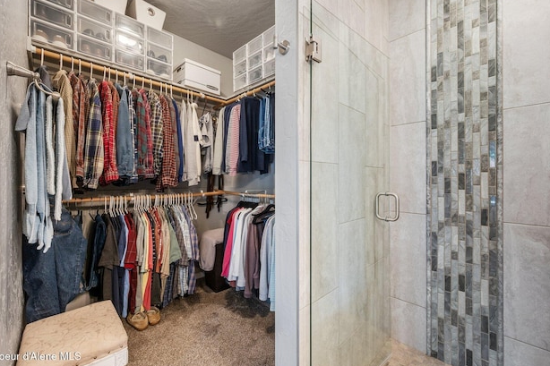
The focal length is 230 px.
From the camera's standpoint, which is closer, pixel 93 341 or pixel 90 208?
pixel 93 341

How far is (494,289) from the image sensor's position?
1153 millimetres

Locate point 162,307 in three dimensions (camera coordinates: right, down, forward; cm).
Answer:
(-95, 106, 195)

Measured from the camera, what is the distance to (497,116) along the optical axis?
3.71 ft

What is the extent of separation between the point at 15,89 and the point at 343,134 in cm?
147

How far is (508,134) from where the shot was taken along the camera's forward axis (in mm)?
1106

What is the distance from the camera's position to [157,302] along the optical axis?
1.88 m

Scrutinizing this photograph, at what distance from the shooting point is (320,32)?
3.10 feet

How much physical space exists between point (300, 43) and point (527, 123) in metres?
1.11

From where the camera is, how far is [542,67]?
1.02m

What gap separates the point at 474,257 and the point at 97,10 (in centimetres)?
291

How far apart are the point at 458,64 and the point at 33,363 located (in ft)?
7.93

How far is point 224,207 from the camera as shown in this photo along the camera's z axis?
2781 millimetres

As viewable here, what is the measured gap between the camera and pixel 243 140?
193cm

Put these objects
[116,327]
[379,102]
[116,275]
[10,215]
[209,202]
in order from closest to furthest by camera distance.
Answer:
[10,215]
[116,327]
[379,102]
[116,275]
[209,202]

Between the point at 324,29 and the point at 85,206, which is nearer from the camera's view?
the point at 324,29

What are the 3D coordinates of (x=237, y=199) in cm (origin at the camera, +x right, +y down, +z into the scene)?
(-44, 19, 272)

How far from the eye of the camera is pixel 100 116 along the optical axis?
1562 mm

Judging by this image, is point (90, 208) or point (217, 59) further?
point (217, 59)

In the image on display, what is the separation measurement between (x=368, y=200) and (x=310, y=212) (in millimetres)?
465

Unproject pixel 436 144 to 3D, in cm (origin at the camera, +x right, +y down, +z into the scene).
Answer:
(94, -22, 133)

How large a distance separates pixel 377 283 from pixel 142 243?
1673mm

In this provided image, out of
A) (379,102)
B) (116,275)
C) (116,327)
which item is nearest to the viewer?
(116,327)
